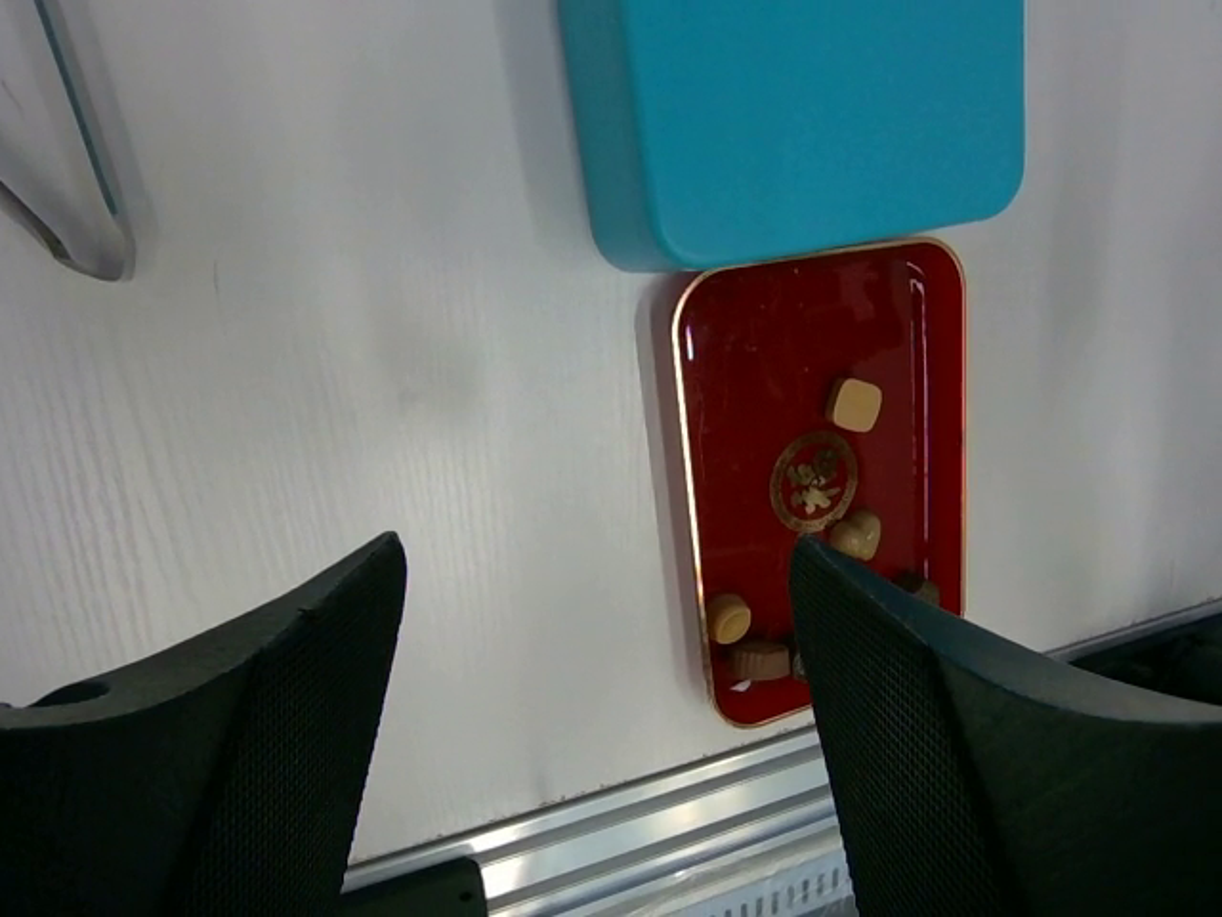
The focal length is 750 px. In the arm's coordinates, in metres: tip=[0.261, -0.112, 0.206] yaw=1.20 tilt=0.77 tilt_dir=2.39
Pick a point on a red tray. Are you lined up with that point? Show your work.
Red tray: pixel (766, 335)
Where the gripper would land if lowered straight down: (448, 430)
Offset right in the picture ≈ 0.156 m
Offset up in the picture ≈ 0.041 m
Picture right, in the arm's axes = (cos(yaw), sin(yaw)) = (cos(1.20), sin(1.20)) = (0.362, 0.932)
Picture up, in the arm's axes = (-sin(yaw), cos(yaw)) = (-0.932, 0.362)
Move = offset right × picture right + offset up × picture up = 0.156 × (0.362, 0.932) + 0.041 × (-0.932, 0.362) = (0.018, 0.160) m
Goal = tip + move = (0.261, -0.112) + (0.018, 0.160) = (0.279, 0.048) m
Distance to move = √(0.018² + 0.160²) = 0.161 m
Lined up (within 0.02 m)? 0.161 ≥ 0.02, so no
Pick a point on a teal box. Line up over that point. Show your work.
Teal box: pixel (753, 128)
Where the gripper would land if lowered straight down: (448, 430)
Offset right in the picture ≈ 0.106 m
Offset up in the picture ≈ 0.117 m
Picture right, in the arm's axes = (cos(yaw), sin(yaw)) = (cos(1.20), sin(1.20)) = (0.362, 0.932)
Picture up, in the arm's axes = (-sin(yaw), cos(yaw)) = (-0.932, 0.362)
Move = offset right × picture right + offset up × picture up = 0.106 × (0.362, 0.932) + 0.117 × (-0.932, 0.362) = (-0.071, 0.141) m
Goal = tip + move = (0.261, -0.112) + (-0.071, 0.141) = (0.190, 0.029) m
Distance to move = √((-0.071)² + 0.141²) = 0.158 m
Lined up to begin with (within 0.02 m)? 0.158 ≥ 0.02, so no
